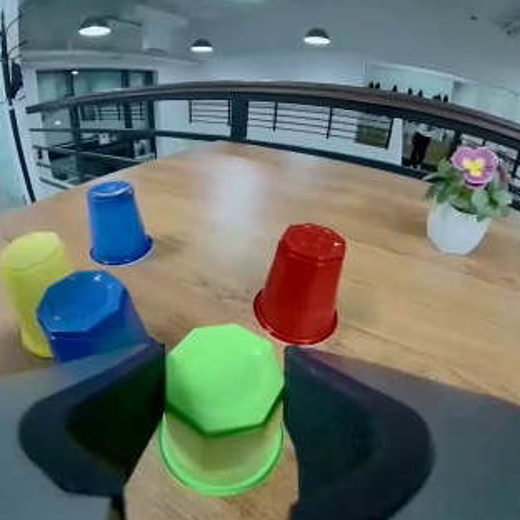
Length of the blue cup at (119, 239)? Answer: ~0.087 m
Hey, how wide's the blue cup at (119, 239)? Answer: ~0.053 m
